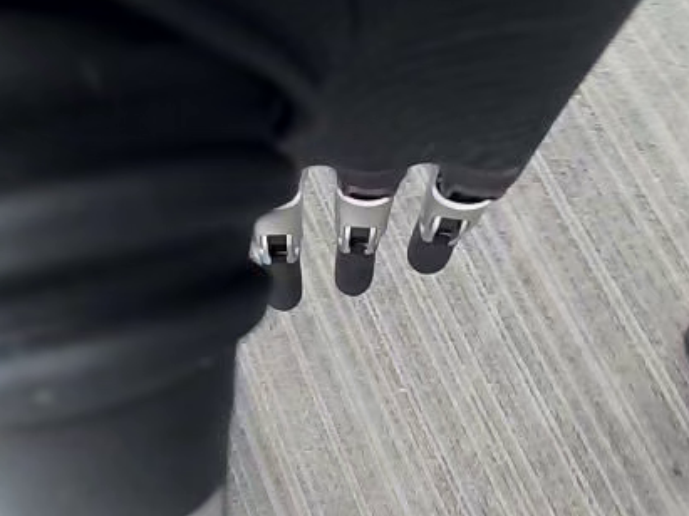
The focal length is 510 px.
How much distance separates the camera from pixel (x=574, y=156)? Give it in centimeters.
54 centimeters
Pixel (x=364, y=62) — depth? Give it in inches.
3 inches
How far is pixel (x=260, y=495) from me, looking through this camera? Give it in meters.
0.56 meters
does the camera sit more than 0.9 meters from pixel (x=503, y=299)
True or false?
False
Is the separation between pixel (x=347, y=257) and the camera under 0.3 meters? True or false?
True
